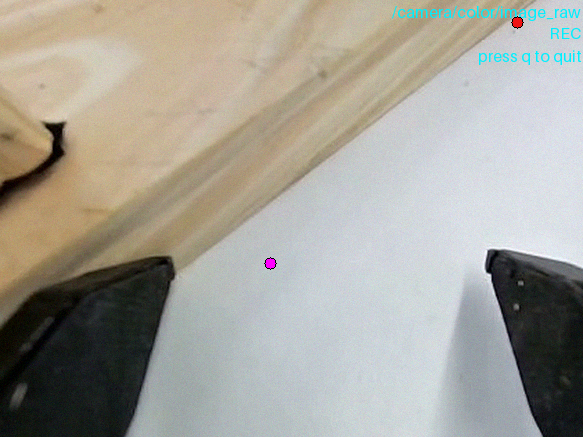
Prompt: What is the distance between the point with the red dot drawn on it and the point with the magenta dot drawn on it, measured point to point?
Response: About 139 millimetres.

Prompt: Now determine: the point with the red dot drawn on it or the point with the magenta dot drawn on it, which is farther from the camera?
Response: The point with the red dot drawn on it lies farther out.

